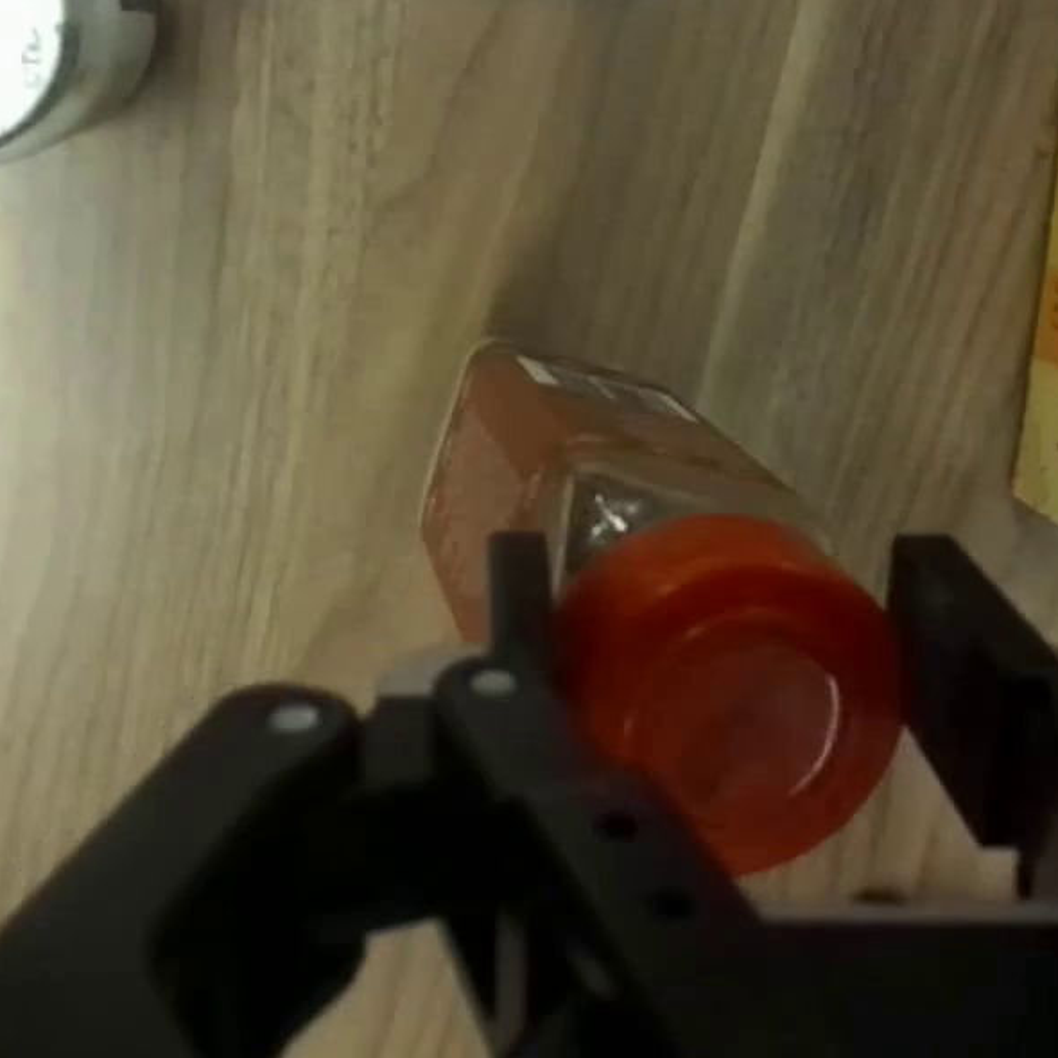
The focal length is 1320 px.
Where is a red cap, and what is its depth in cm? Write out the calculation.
Location: (723, 639)
Endpoints: (606, 550), (867, 795)
Span in pixels = sqrt((867 - 606)**2 + (795 - 550)**2) = 358 px
Real span ~ 4.3 cm
Depth = focal length * real span / span in pixels = 1320 * 4.3 / 358 = 15.9 cm
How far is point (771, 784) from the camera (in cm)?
15.5
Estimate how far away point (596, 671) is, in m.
0.152
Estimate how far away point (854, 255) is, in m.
0.283
